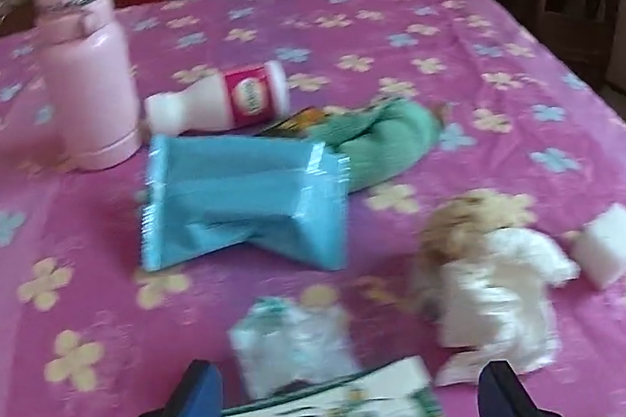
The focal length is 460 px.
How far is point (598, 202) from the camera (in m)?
0.34
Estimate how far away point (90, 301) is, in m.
0.24
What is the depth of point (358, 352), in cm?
23.8
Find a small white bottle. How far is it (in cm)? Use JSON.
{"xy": [221, 104], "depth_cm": 33.4}
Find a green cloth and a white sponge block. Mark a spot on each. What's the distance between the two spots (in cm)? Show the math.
Green cloth: pixel (384, 145), depth ≈ 30.5 cm
White sponge block: pixel (612, 246), depth ≈ 25.9 cm
Offset in the image plane ≈ 16.0 cm
Depth offset = 30.5 - 25.9 = 4.6 cm
Total distance = sqrt(offset in the image plane^2 + depth offset^2) = sqrt(16.0^2 + 4.6^2) = 16.6 cm
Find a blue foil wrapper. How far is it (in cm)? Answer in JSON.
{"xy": [243, 209], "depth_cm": 25.8}
